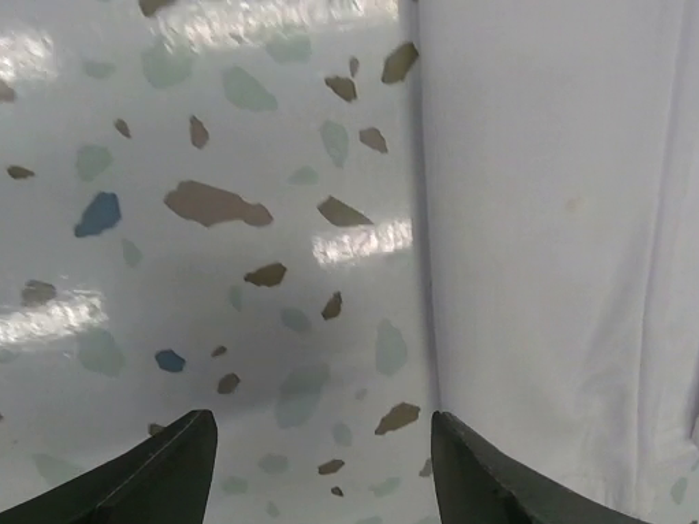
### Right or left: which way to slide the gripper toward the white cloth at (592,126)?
Right for the white cloth at (592,126).

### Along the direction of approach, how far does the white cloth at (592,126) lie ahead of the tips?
9.4 centimeters or so.

